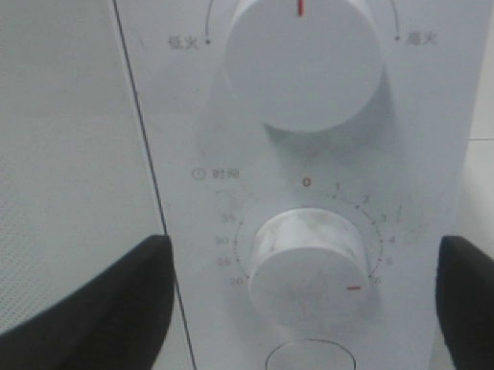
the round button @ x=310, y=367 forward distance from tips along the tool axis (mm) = 52
